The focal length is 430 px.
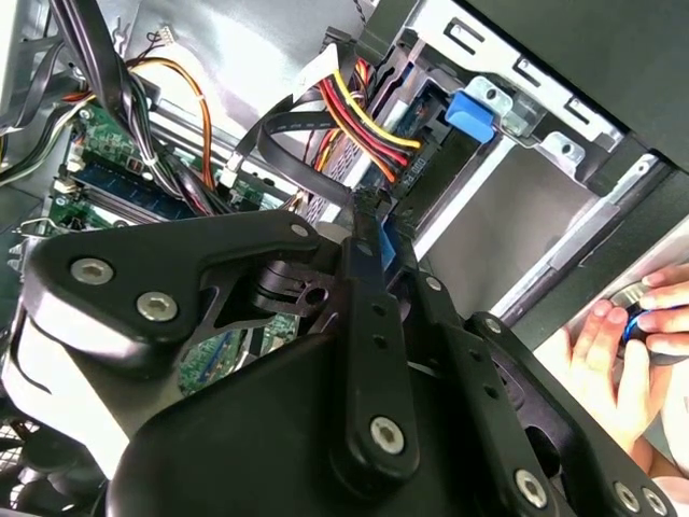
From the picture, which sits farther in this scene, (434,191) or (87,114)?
(87,114)

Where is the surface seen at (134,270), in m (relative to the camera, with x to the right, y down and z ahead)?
(-0.036, 0.003, 0.073)

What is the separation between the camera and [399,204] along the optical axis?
16.7cm

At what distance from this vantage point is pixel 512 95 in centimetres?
14.4

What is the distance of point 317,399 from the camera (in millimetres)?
73

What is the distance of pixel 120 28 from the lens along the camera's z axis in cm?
21.2

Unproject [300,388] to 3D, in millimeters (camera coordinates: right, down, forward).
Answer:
(-7, 23, 73)

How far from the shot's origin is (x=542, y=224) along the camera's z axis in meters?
0.202

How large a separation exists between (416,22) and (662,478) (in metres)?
0.683

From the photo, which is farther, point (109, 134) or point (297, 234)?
point (109, 134)

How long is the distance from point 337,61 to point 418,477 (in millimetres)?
142

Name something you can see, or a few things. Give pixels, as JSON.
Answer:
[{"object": "black flat cable", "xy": [311, 179]}]

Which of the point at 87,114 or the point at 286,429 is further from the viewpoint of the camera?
the point at 87,114

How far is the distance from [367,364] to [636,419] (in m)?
0.416

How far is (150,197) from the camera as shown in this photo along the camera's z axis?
0.289 meters

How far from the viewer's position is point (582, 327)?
0.403 meters

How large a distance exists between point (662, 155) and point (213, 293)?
0.147m

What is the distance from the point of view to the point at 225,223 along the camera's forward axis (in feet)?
0.321
